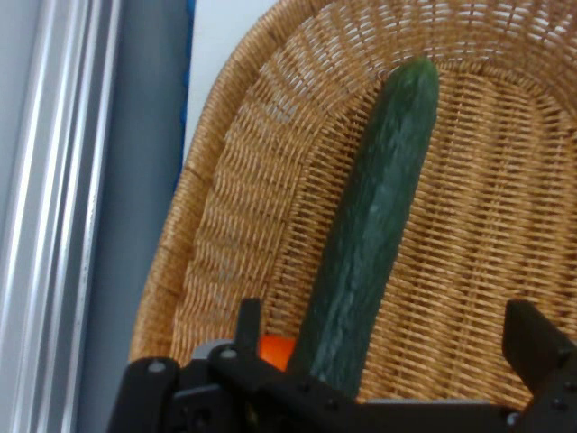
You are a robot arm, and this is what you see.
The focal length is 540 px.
Query: Looking at this photo, is the point at (48, 373) farther from the camera than the point at (435, 387)? Return JSON.
Result: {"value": true}
Query: Is the point at (330, 381) at a shallower depth than the point at (76, 378)? Return JSON.
Result: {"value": true}
Query: i need the depth for the point at (14, 317)
Measure in centimetres. Return JSON.
Result: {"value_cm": 46.9}
Query: How far is the point at (405, 191) from me, looking through this camera? Measure in centimetres. Return JSON.
Result: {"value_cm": 30.3}
Query: If I'm looking through this camera, how far away is the point at (563, 197)? Measure in centimetres. Return JSON.
Result: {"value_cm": 31.0}
